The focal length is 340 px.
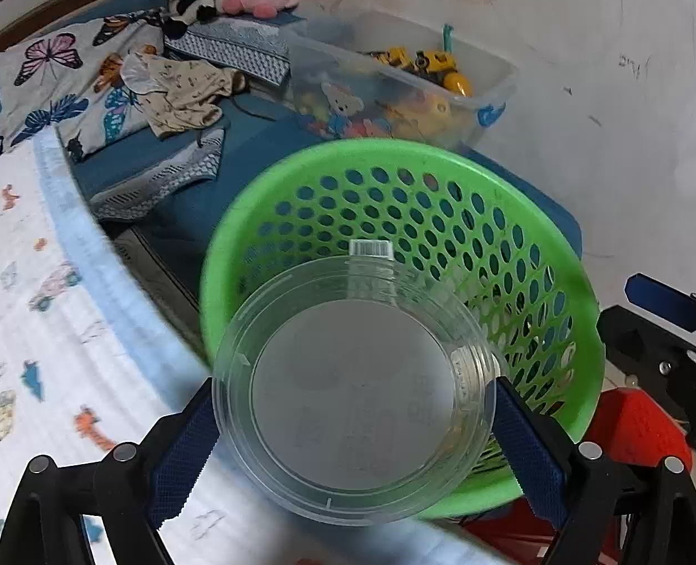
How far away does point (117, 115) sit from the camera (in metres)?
0.67

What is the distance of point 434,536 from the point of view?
0.13m

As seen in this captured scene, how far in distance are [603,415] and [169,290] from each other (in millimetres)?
740

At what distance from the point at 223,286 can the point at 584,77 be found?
2.548 feet

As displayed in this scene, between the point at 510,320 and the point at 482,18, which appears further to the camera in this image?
the point at 482,18

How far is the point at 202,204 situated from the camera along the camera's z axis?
60.1 cm

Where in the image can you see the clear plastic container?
(356,388)

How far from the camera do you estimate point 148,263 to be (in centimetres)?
52.5

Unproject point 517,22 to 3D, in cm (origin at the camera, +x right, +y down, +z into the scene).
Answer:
(35.3, -55.2, 50.3)

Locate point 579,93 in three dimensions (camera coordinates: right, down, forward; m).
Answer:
(0.489, -0.407, 0.526)

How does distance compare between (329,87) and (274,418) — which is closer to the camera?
(274,418)

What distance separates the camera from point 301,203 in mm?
253

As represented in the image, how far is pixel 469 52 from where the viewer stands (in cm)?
60.7

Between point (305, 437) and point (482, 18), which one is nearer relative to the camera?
point (305, 437)

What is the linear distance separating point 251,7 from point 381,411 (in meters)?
1.06

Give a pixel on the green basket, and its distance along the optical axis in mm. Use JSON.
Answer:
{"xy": [540, 266], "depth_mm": 259}

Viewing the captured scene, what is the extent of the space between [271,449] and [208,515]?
0.233ft

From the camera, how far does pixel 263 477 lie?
3.94 inches

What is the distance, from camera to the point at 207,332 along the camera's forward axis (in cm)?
15.6
